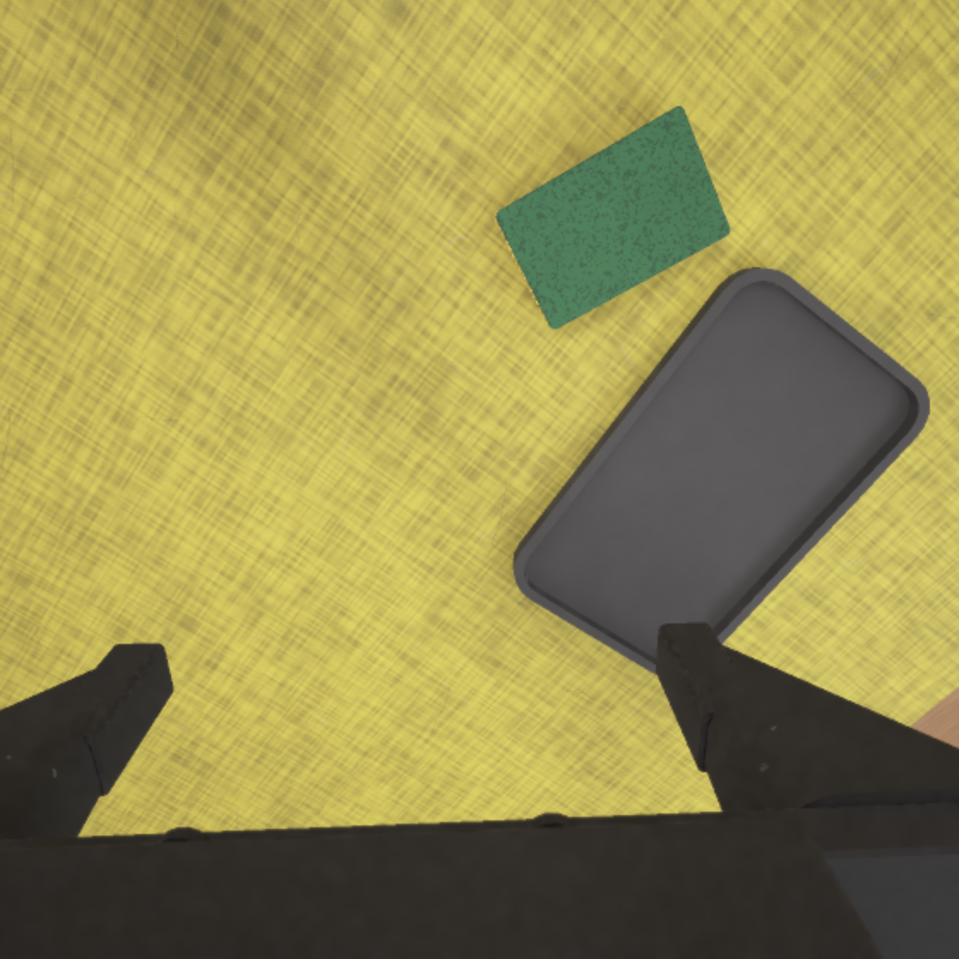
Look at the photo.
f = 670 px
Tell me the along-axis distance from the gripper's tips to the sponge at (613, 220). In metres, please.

0.273 metres

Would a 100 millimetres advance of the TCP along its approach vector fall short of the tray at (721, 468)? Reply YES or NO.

YES

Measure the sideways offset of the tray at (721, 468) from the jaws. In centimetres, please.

Right: 16.8 centimetres

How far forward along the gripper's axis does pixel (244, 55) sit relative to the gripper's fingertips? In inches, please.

11.8 inches

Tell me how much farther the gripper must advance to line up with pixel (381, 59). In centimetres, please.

30.0 centimetres

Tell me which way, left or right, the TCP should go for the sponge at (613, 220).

Right

